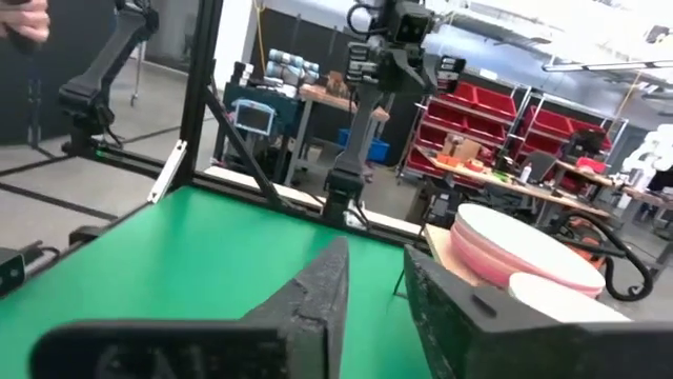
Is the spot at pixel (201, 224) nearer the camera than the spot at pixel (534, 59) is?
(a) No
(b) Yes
b
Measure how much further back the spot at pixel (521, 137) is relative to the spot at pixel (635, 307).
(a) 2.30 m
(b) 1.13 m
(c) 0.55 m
b
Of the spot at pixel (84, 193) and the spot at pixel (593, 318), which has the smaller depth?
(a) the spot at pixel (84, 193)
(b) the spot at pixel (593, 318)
b
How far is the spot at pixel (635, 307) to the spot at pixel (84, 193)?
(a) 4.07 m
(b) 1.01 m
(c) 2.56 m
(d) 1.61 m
a
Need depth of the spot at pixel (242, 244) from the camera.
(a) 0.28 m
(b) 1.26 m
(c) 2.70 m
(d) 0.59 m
d
